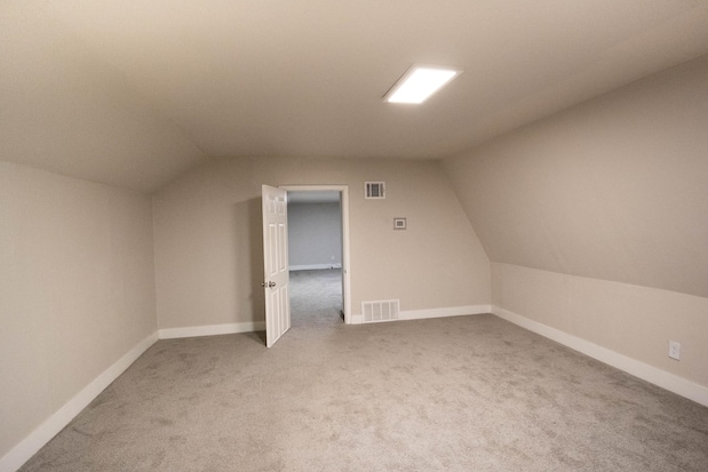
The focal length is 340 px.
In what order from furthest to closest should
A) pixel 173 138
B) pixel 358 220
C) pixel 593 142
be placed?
pixel 358 220 → pixel 173 138 → pixel 593 142

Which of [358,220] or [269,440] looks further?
[358,220]

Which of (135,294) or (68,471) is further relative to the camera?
(135,294)

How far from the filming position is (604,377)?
304 cm

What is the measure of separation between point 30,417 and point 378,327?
11.5 ft

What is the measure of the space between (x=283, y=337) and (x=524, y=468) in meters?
3.05

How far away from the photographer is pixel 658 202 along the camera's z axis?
248cm

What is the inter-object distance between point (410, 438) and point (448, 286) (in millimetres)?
3122

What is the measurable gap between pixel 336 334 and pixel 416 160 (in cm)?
275

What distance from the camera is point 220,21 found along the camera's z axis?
153 centimetres

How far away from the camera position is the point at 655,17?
156 cm

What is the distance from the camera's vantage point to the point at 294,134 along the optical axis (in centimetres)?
348

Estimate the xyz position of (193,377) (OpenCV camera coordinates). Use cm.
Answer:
(-155, 138, 328)

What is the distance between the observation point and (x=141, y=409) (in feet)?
8.96

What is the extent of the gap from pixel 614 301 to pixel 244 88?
12.6 feet

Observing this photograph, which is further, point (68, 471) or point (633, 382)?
point (633, 382)

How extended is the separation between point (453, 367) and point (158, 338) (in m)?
3.68

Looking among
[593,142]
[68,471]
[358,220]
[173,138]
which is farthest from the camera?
[358,220]

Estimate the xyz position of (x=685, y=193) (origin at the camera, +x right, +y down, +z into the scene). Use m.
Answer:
(2.26, -0.29, 2.28)

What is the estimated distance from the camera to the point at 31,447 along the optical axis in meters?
2.19

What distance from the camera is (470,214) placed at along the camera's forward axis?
5032 millimetres

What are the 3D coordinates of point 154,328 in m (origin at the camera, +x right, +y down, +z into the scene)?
(-2.56, 1.19, 4.34)

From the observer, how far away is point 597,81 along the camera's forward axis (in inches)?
87.4
